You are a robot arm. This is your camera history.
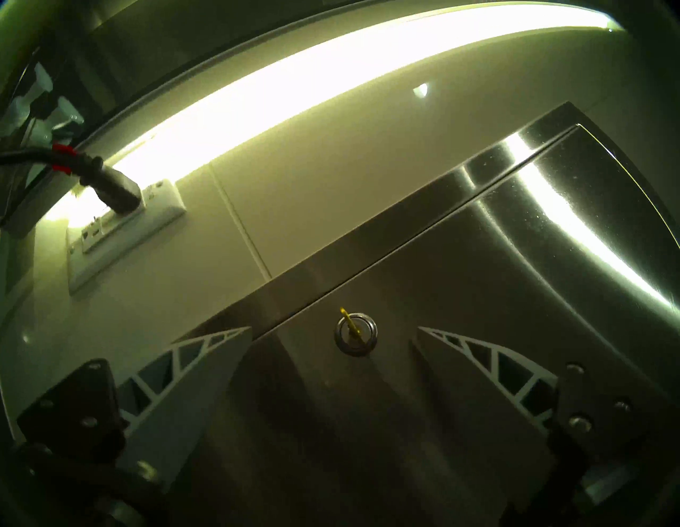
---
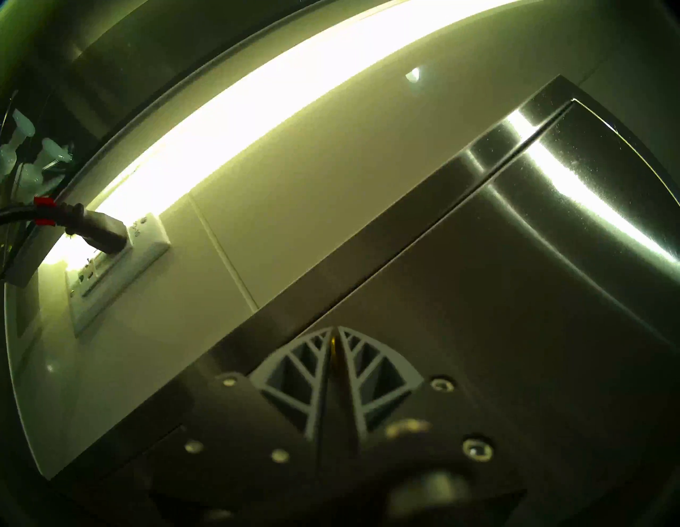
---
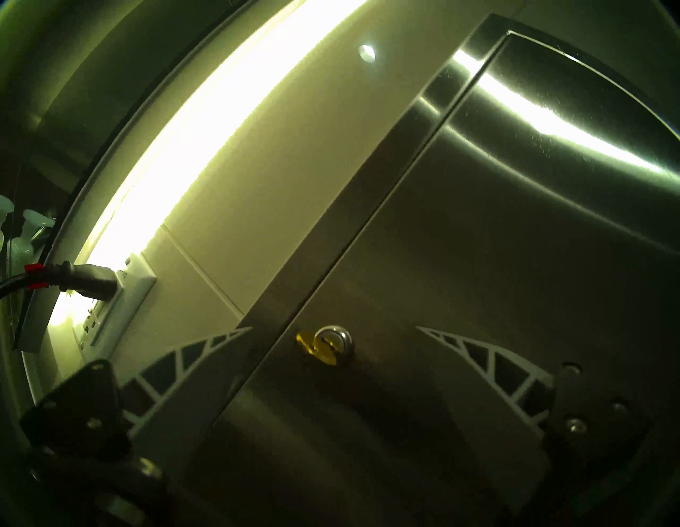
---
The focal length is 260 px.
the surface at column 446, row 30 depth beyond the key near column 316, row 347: 0.042 m
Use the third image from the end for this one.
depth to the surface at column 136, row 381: 0.061 m
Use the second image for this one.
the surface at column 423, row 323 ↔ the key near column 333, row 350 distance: 0.049 m
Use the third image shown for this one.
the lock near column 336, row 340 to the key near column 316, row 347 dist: 0.011 m
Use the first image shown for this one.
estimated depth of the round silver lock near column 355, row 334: 0.133 m
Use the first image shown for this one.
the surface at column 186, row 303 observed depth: 0.156 m
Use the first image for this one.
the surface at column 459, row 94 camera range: 0.200 m
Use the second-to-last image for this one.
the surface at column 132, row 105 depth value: 0.151 m
